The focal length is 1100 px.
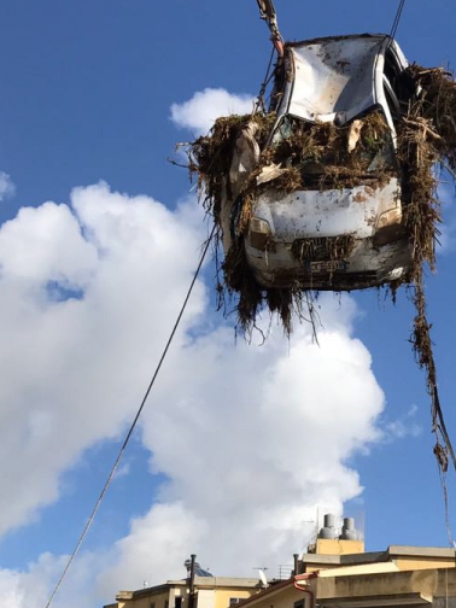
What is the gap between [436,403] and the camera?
8179mm

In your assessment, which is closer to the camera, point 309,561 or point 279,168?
point 279,168

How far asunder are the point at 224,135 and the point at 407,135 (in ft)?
5.24

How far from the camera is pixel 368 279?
837 centimetres

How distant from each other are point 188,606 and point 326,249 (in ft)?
143

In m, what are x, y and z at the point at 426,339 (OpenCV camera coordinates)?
(1.51, 0.27, 8.32)

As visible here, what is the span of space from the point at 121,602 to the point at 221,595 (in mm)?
7379

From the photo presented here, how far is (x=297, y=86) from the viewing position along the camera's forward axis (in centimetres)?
907

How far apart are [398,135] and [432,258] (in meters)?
1.01

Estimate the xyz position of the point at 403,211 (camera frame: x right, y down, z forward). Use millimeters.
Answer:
(1298, -679, 8136)

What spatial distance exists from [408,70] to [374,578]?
79.2 feet

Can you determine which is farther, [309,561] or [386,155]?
[309,561]

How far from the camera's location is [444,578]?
29.7 metres

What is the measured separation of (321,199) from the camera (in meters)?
8.26

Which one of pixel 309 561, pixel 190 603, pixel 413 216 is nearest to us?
pixel 413 216

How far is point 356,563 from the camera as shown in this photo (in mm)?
37843

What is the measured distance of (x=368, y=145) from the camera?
334 inches

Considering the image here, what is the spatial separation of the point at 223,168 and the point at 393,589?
23.5m

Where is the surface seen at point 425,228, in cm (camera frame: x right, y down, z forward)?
(147, -56, 817)

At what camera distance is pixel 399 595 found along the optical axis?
3014 cm

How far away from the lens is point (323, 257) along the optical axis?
8.25 meters

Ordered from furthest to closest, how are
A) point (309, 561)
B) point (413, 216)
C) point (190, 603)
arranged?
point (190, 603)
point (309, 561)
point (413, 216)

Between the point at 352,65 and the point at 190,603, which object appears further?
the point at 190,603
